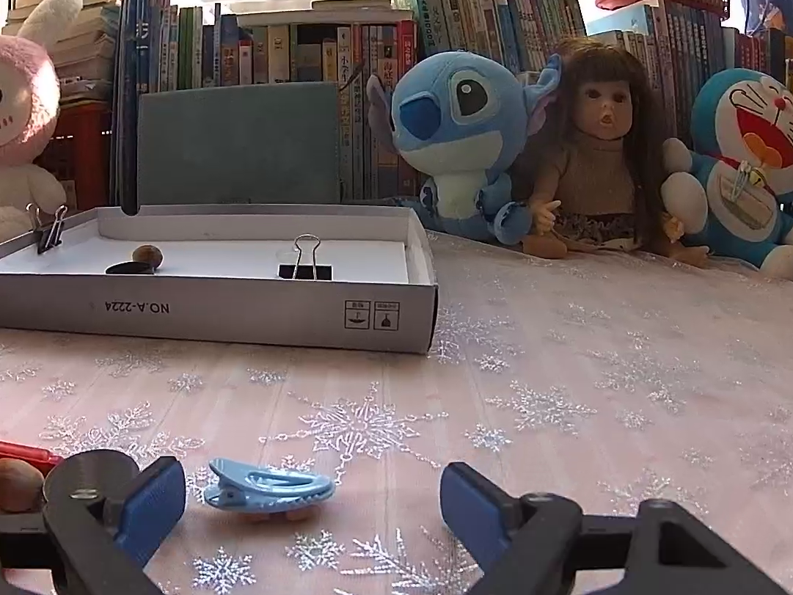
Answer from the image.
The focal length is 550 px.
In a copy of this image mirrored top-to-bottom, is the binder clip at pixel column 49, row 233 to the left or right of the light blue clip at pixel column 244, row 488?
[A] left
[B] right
[A] left
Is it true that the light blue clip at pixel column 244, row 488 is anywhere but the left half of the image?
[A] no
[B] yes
[A] no
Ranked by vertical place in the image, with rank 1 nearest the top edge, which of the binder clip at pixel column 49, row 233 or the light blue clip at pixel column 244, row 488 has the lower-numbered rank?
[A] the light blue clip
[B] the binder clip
[B] the binder clip
